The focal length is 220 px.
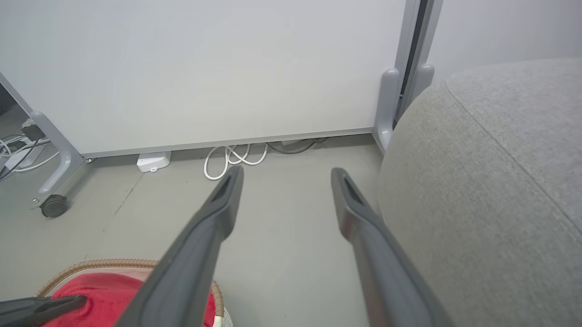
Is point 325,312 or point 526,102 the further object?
point 325,312

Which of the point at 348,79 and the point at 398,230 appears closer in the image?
the point at 398,230

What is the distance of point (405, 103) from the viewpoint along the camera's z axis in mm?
565

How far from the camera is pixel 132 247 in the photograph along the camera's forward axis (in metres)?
0.508

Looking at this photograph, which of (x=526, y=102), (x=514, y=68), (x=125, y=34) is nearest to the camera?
(x=526, y=102)

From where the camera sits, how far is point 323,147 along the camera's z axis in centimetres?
69.4

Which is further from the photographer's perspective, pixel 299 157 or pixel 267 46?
pixel 299 157

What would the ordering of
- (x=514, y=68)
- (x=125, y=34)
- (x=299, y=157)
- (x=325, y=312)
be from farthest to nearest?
(x=299, y=157), (x=125, y=34), (x=325, y=312), (x=514, y=68)

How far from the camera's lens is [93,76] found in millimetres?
511

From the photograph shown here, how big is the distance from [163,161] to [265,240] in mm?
444

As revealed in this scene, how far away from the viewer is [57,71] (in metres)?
0.500

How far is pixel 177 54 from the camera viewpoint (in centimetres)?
47.9

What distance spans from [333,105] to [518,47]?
1.395 feet

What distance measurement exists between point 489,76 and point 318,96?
0.357 m

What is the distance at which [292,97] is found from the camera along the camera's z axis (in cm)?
55.1

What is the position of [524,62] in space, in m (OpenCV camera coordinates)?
(0.276, -0.116, 0.243)

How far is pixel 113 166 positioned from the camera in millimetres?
744

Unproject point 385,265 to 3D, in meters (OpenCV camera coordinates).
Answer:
(0.027, 0.029, 0.062)

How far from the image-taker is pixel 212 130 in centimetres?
61.7

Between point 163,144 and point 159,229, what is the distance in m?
0.250

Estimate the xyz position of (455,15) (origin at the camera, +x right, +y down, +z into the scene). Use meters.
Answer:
(0.336, -0.296, 0.430)

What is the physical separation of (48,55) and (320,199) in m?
0.715

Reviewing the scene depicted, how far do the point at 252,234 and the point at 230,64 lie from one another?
1.262 feet
